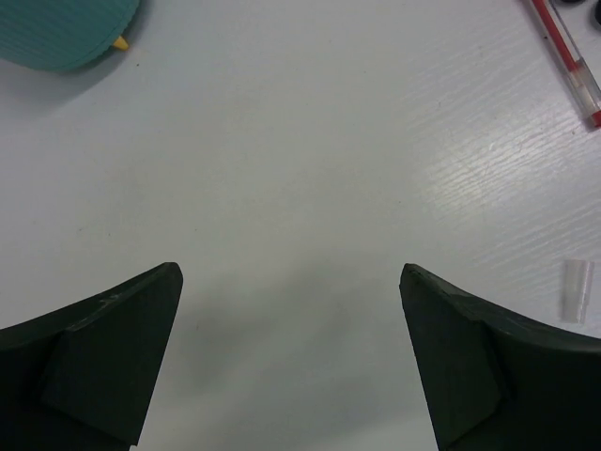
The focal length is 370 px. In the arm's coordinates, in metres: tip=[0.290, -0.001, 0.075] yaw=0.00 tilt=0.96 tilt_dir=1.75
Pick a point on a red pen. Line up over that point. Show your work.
Red pen: at (585, 88)
Where the gripper would land: (326, 264)
Offset right in the picture ≈ 0.140 m
Offset up in the picture ≈ 0.091 m
Picture right, in the arm's axes = (cos(yaw), sin(yaw)) = (cos(0.00), sin(0.00)) = (1.000, 0.000)
Picture up, in the arm's axes = (-sin(yaw), cos(yaw)) = (0.000, 1.000)
Move = offset right × picture right + offset up × picture up = 0.140 × (1.000, 0.000) + 0.091 × (0.000, 1.000) = (0.140, 0.091) m
New position = tip + move = (0.290, -0.001) + (0.140, 0.091) = (0.430, 0.090) m
Distance to move = √(0.140² + 0.091²) = 0.167 m
Lined up before moving (within 0.02 m)? 0.167 ≥ 0.02, so no
